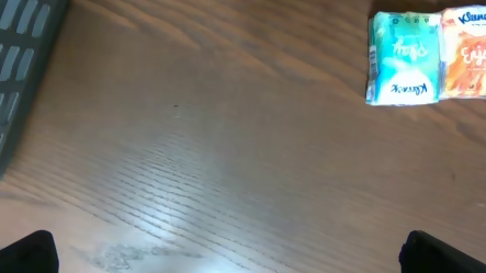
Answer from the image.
Aiming the tool tip at the orange Kleenex pack near column 475, row 25 without moving forward requires 19.8cm right and 2.1cm up.
Relative to the gripper, the teal wipes packet near column 406, row 66 is on the right.
The along-axis distance from the fingertips to the orange Kleenex pack near column 475, row 25 works out to 21.7cm.
